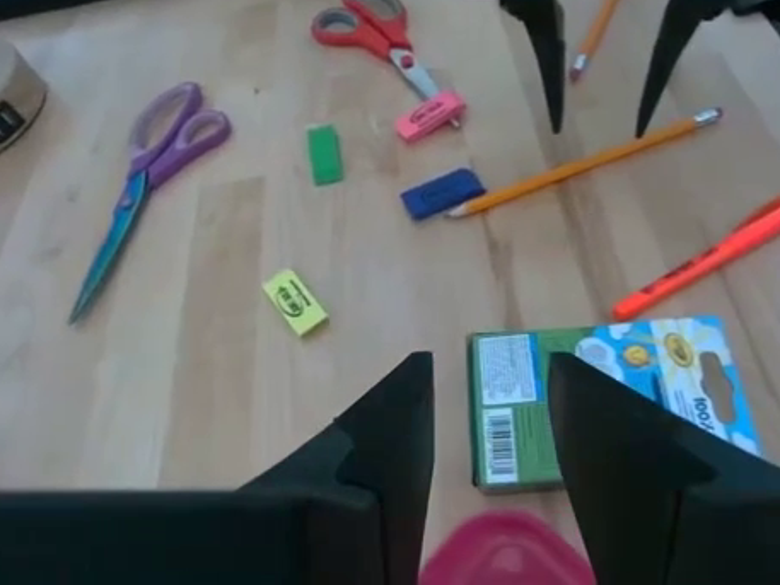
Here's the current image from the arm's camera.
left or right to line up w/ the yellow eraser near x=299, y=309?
left
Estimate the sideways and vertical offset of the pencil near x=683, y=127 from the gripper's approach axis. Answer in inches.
5.6 to the right, 1.2 up
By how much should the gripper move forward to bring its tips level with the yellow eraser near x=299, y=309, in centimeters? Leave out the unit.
19.1
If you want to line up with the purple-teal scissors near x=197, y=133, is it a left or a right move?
left
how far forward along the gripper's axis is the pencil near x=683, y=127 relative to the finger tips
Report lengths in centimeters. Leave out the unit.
26.6
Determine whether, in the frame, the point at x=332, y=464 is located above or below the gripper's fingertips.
below
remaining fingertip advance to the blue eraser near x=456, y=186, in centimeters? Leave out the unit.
24.8
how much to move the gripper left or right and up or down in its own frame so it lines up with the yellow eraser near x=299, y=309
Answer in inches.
3.6 to the left, 2.6 down
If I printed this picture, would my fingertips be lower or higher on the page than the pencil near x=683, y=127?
lower
